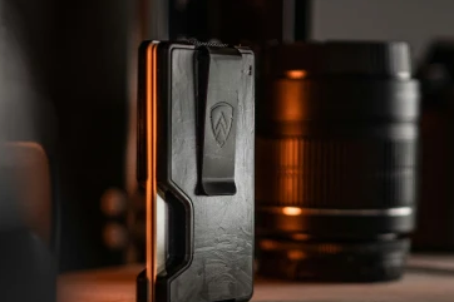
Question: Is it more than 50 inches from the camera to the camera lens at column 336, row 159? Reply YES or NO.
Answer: NO.

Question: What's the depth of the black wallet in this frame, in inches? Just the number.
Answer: 26.1

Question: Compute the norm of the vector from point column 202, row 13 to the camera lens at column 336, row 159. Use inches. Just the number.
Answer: 5.3

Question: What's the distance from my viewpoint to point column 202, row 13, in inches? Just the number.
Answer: 32.8

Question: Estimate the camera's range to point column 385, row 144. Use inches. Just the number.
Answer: 28.8

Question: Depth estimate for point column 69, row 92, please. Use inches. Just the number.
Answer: 30.7

